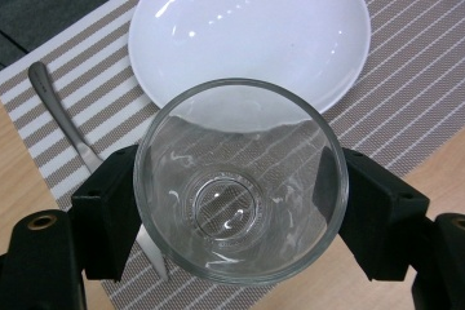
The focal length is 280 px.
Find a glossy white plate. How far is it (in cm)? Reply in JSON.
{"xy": [292, 43], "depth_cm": 23.6}
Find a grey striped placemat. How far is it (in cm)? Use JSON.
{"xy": [413, 100], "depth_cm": 21.6}
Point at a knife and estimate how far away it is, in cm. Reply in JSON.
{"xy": [39, 76], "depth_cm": 25.8}
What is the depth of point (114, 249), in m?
0.076
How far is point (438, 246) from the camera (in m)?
0.063
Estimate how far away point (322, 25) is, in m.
0.236
